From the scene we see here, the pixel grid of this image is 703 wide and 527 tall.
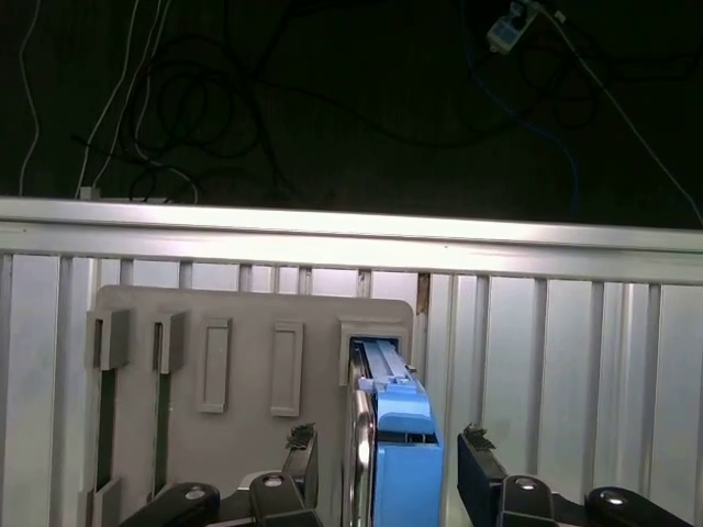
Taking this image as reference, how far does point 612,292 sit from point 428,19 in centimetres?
105.7

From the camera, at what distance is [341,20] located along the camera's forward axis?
1.11 m

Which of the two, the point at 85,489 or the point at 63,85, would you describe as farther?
the point at 63,85

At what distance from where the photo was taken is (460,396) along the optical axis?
0.29m

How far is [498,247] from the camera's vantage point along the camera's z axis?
0.29 metres

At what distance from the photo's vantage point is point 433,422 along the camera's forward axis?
13.2cm

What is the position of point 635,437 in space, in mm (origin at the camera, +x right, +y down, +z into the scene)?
(196, 116, 296)

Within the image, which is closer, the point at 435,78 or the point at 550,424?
the point at 550,424

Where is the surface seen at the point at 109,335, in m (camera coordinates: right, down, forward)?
(-0.144, 0.040, 0.257)

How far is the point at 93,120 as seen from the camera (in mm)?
1128

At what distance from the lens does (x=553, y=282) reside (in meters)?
0.29

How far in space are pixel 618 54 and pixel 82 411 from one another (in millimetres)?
1390

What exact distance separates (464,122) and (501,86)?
13.7 centimetres

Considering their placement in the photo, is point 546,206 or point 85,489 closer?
point 85,489

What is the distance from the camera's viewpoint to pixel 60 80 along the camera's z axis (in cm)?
113.2

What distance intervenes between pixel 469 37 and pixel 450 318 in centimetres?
107.2

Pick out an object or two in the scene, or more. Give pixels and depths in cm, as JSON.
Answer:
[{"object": "disk", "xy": [402, 467], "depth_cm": 13.2}, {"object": "grey holder plate", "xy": [236, 313], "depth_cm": 28.1}]

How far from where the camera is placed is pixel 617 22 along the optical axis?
3.704 ft
